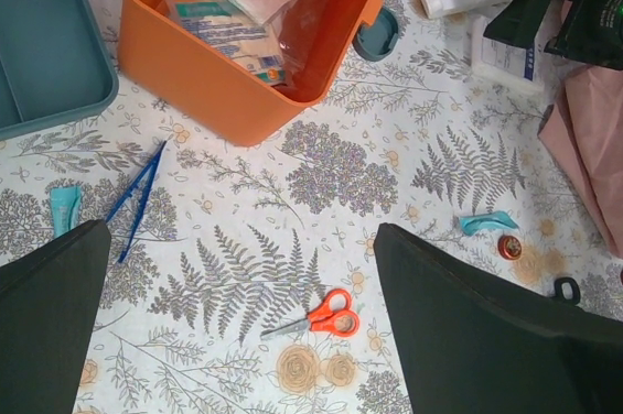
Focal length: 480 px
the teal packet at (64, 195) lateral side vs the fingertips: left
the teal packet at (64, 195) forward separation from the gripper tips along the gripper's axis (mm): 143
